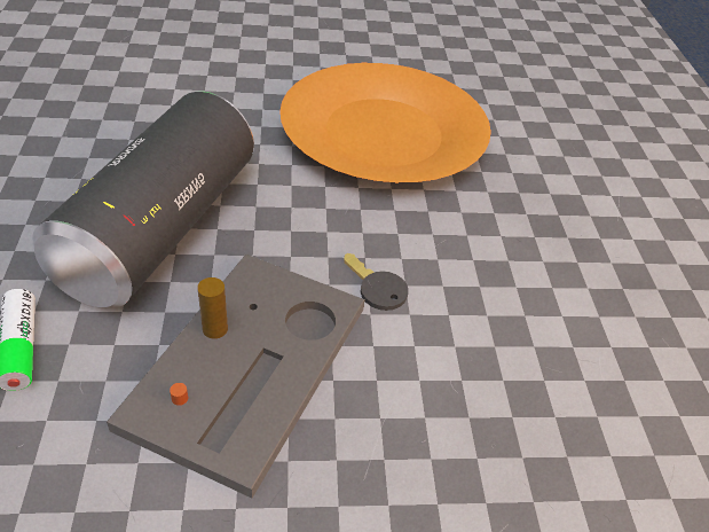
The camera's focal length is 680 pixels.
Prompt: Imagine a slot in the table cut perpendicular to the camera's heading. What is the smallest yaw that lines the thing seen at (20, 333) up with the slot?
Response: 74°.

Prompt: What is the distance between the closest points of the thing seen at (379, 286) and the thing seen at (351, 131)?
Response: 5.4 cm.

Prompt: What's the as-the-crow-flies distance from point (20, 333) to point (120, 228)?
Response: 6.5 cm.

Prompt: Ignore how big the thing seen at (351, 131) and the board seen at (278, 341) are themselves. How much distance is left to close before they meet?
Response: 8.2 cm.

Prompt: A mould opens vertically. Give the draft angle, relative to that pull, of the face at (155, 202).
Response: 45°.

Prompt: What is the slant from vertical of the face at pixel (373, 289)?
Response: 90°.

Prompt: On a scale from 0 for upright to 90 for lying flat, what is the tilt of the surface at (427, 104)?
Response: 61°.

